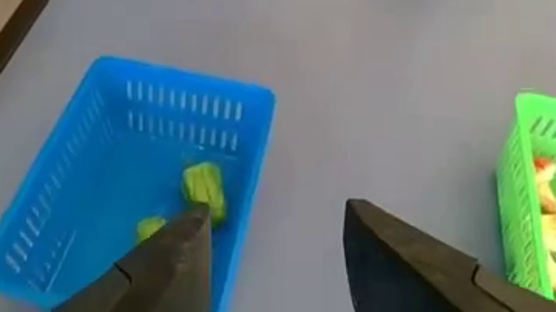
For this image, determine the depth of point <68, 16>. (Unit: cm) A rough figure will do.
40
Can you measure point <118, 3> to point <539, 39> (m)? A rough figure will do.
0.37
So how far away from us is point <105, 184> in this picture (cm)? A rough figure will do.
30
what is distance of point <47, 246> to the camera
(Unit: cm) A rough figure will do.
26
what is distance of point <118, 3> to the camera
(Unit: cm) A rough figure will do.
42
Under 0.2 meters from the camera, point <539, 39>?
no
